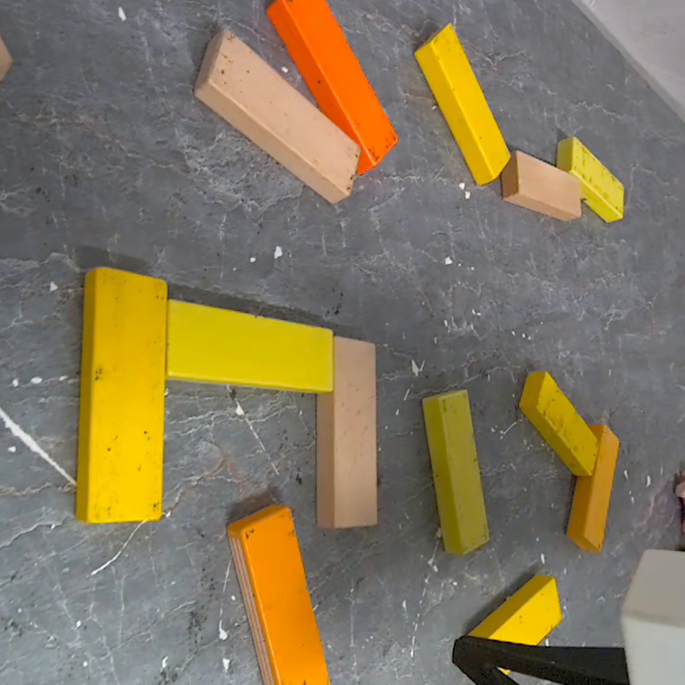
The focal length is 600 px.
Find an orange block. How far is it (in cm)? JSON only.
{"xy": [301, 14], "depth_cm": 29.8}
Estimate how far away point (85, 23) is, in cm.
24.2
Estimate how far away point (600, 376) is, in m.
0.506
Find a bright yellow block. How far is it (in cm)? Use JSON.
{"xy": [445, 63], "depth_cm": 37.1}
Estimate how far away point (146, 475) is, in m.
0.231
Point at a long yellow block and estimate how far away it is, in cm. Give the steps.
Position in the image: (121, 437)
Opposite edges: (119, 521), (126, 272)
Apparent span = √((126 - 119)² + (521 - 272)²) = 249 px
Real span ≈ 8.8 cm
Depth = focal length · real span / apparent span = 600 · 8.8 / 249 = 21.2 cm
